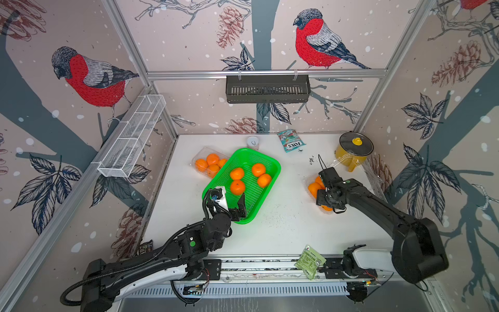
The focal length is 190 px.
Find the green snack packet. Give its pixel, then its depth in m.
(309, 262), 0.754 m
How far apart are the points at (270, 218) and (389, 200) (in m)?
0.628
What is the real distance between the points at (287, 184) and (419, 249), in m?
0.599
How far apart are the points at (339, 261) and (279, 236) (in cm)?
25.3
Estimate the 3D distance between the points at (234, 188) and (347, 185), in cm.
50.8
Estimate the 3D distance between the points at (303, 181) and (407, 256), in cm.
53.9
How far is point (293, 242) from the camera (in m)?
0.819
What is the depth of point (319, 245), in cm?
80.6
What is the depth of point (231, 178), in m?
0.975
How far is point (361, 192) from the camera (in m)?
0.573
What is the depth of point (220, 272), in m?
0.739
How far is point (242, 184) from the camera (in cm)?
93.5
